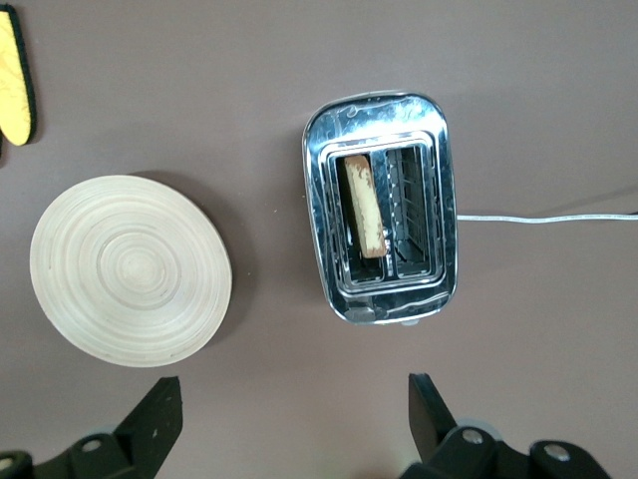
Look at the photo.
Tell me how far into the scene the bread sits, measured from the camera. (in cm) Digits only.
36.6

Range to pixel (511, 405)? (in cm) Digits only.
67.2

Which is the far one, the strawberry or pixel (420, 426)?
No strawberry visible

